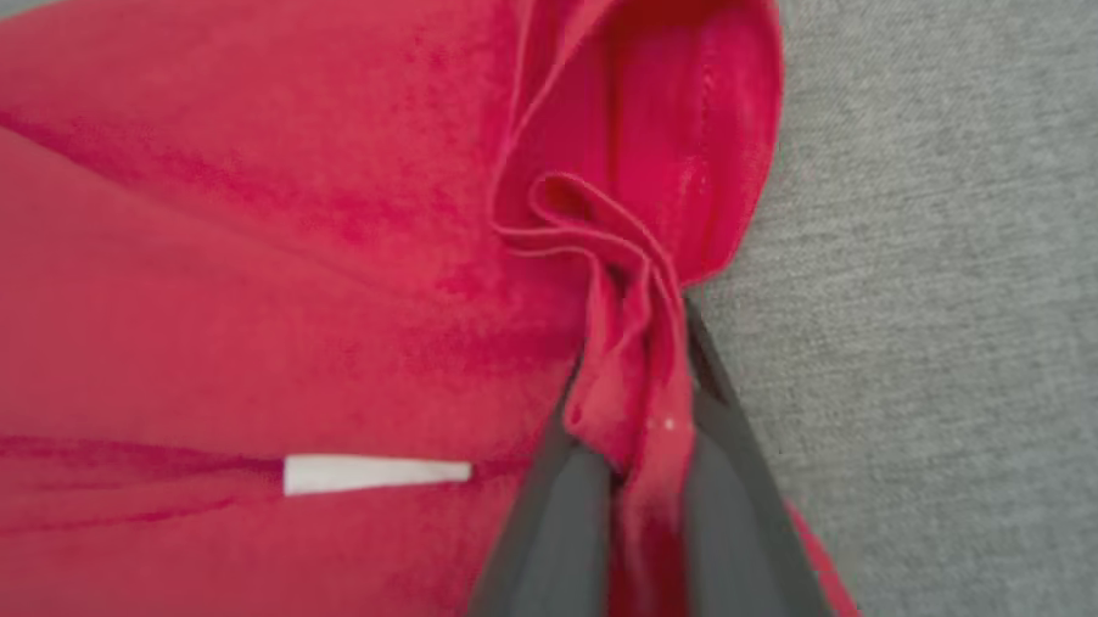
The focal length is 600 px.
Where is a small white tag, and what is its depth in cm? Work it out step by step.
Position in the image: (374, 472)
Edges: (283, 476), (465, 461)
Apparent span = sqrt((465 - 283)**2 + (476 - 461)**2) = 183 px
True span ~ 2.8 cm
Depth = focal length * true span / apparent span = 600 * 2.8 / 183 = 9.2 cm
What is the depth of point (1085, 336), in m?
0.091
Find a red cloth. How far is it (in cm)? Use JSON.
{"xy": [209, 257], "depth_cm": 9.5}
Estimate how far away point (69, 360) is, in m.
0.093
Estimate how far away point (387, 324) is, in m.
0.092
